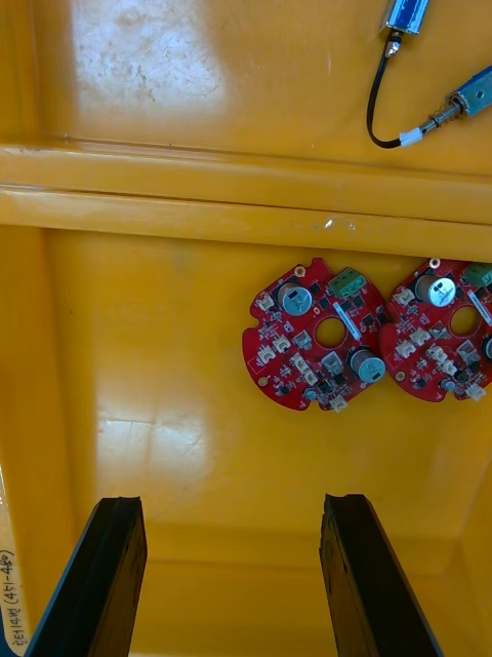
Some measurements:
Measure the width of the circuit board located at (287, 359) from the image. roughly 80 millimeters
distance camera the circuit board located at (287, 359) roughly 242 millimeters
